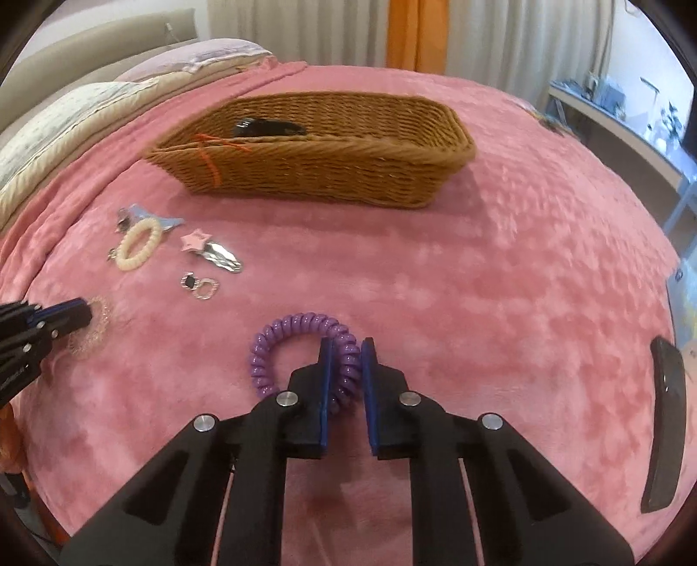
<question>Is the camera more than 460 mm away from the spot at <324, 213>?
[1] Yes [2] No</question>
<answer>[2] No</answer>
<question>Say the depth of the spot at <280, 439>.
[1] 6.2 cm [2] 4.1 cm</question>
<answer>[1] 6.2 cm</answer>
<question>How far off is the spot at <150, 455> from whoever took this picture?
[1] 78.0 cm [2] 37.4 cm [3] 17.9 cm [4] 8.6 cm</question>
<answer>[4] 8.6 cm</answer>
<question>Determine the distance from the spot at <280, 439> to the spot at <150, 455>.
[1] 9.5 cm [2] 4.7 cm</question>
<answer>[1] 9.5 cm</answer>
